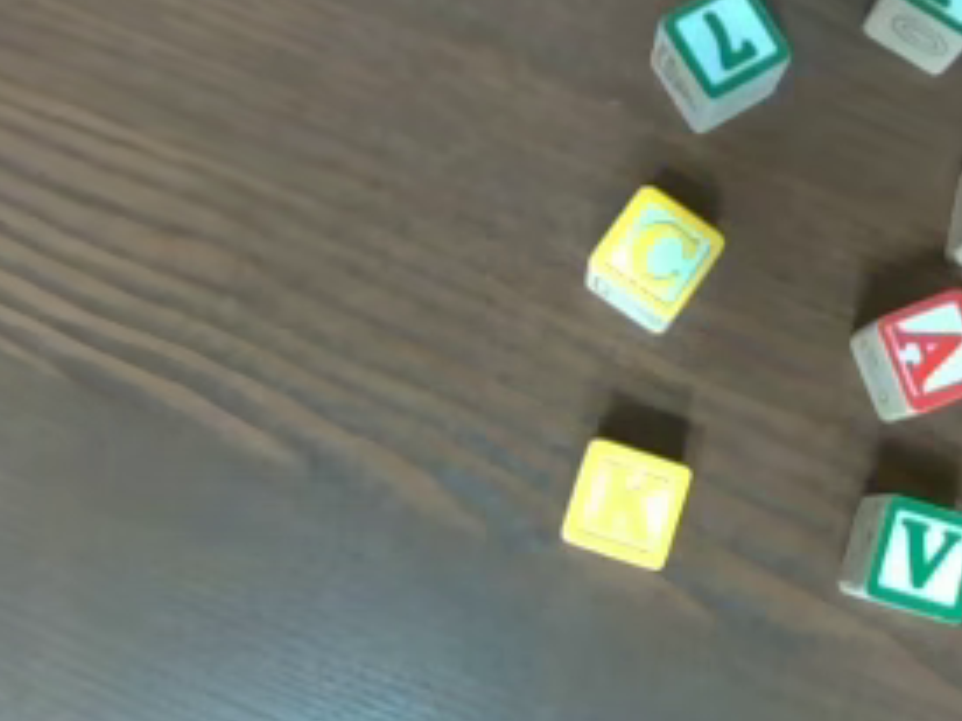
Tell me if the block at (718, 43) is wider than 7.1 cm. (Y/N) N
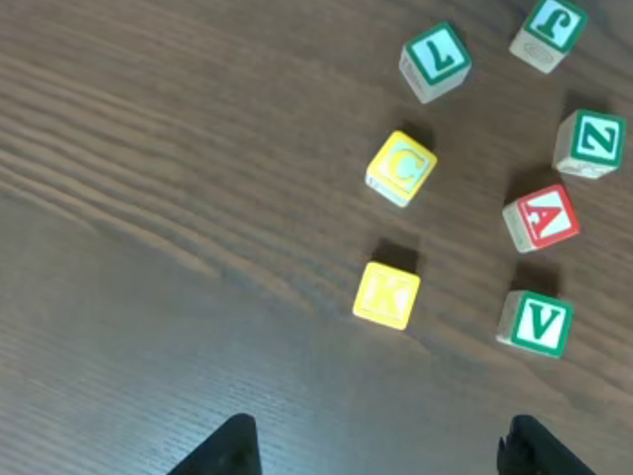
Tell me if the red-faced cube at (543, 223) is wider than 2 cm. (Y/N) Y
